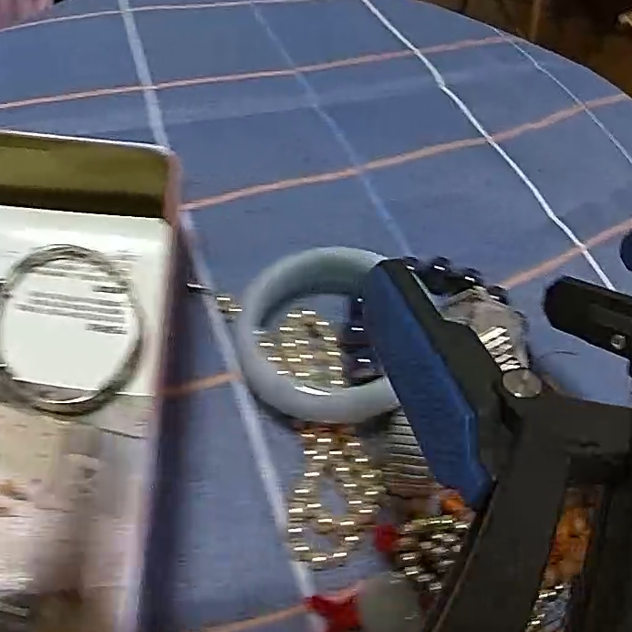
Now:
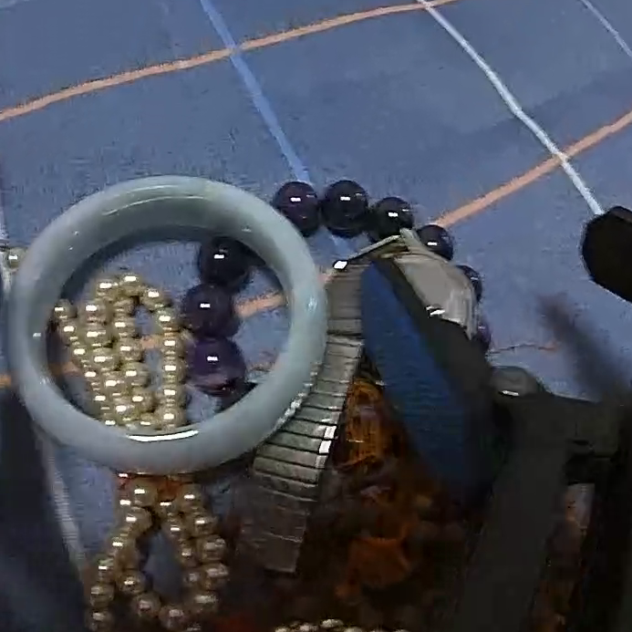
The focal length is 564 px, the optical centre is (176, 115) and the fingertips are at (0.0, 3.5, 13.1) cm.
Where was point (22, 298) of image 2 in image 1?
[240, 325]
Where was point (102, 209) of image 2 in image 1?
[295, 266]
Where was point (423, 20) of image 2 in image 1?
[488, 151]
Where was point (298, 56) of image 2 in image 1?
[404, 176]
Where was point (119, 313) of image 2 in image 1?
[299, 335]
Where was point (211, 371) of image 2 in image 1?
[360, 368]
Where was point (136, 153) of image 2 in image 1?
[299, 235]
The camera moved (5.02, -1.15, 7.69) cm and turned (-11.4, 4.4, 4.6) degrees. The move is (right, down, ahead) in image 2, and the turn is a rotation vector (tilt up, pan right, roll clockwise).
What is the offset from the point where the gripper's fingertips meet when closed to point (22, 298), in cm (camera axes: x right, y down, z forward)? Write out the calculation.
In image 1: (240, 325)
Lens distortion: too large to triangulate
Depth ≈ 12.1 cm
Right of the camera ≈ -3.5 cm
Down from the camera ≈ 4.2 cm
From the fingertips = (right, down, depth) - fingertips = (-3.5, 4.2, 12.1) - (0.0, 3.5, 13.1) = (-3.5, 0.7, -1.0) cm
Between the fingers? maybe
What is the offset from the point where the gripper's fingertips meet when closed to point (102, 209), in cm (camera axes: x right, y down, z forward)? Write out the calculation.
In image 1: (295, 266)
Lens distortion: small
With the camera's turn undone = (295, 266) rotated by (11.4, -4.4, -4.6) degrees = (254, 141)
Disparity in x = 254 - 102 = 152 px
Pixels from centre = 254 - 176 = 78 px
Depth = (focal length · move right - pixels from centre · move ahead) / disparity = (564 · 5.02 - 78 · 7.69) / 152 = (2831.28 - 599.82) / 152 = 2231.46 / 152 = 14.7 cm
Right of the camera = (x - centre x) · depth / focal length = (102 - 176) · 14.7 / 564 = -1.9 cm
Down from the camera = (y - centre y) · depth / focal length = (209 - 115) · 14.7 / 564 = 2.4 cm
From the fingertips = (right, down, depth) - fingertips = (-1.9, 2.4, 14.7) - (0.0, 3.5, 13.1) = (-1.9, -1.1, 1.6) cm
Between the fingers? no
